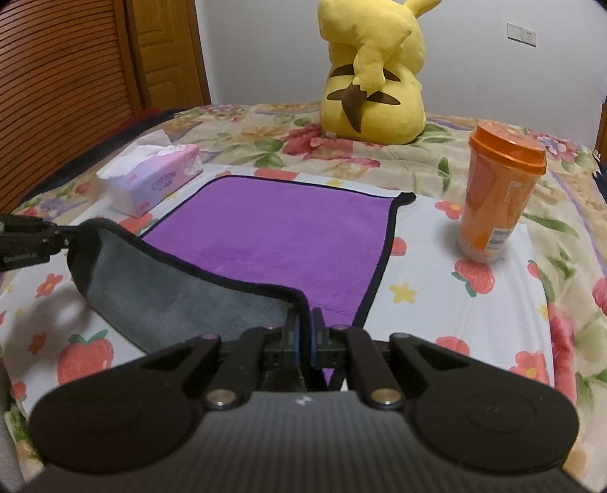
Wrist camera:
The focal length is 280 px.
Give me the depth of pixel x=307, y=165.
About 497 mm.
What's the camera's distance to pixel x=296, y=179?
About 410 mm.
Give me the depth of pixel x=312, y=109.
About 792 mm.
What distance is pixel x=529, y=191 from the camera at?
About 191 mm.
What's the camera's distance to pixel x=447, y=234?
About 297 mm.
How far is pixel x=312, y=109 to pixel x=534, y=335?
About 818 mm.
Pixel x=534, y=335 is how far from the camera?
About 182 mm.
